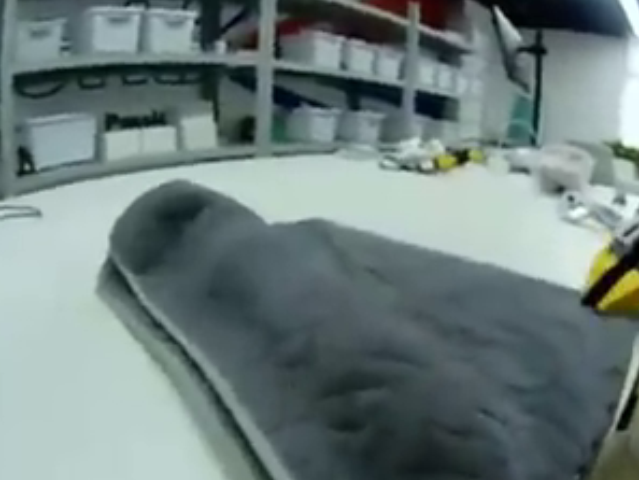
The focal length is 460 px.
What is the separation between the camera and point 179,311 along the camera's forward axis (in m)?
0.273

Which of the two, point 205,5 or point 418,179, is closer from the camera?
point 418,179

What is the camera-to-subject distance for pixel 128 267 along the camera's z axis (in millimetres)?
336

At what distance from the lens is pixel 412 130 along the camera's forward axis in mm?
3916

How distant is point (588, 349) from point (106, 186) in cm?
98.6

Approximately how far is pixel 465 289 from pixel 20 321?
1.093 ft

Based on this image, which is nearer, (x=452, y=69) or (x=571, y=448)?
(x=571, y=448)

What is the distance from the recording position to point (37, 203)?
0.805m

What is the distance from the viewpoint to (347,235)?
45.2 centimetres

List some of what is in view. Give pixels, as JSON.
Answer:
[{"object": "shelf", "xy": [203, 50]}, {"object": "grey towel", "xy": [373, 373]}]

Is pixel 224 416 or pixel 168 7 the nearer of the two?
pixel 224 416

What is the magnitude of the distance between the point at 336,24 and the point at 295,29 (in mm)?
397

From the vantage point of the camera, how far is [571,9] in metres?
4.680

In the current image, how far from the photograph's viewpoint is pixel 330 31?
364.6 centimetres

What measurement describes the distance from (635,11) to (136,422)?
17.768 ft

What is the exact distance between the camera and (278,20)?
10.899ft

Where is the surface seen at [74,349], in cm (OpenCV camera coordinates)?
(-15.3, 6.0, 24.8)

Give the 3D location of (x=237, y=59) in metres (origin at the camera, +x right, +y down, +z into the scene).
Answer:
(-0.476, -1.079, 2.519)
